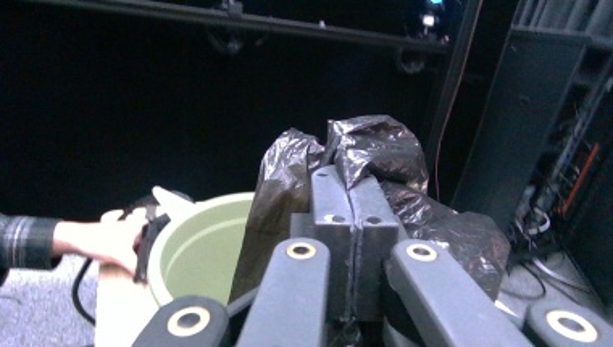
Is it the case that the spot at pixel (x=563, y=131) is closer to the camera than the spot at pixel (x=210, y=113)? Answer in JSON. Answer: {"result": false}
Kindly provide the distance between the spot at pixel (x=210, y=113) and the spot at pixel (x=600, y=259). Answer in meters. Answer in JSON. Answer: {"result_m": 1.85}
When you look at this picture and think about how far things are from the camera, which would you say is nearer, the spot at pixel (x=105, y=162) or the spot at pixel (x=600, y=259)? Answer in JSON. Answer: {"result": "spot at pixel (x=105, y=162)"}
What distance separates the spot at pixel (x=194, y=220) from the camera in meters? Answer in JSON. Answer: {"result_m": 0.36}
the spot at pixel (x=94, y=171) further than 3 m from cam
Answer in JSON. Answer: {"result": false}
